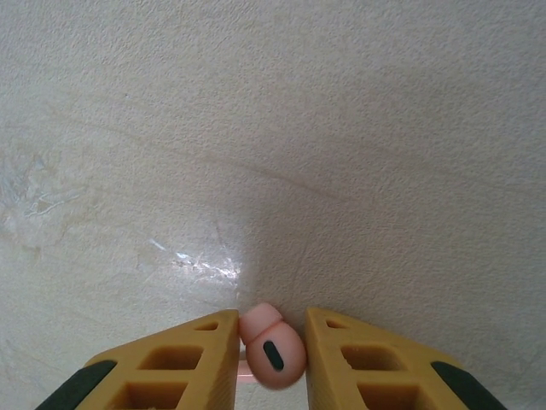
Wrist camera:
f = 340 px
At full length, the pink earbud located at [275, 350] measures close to 2 cm.
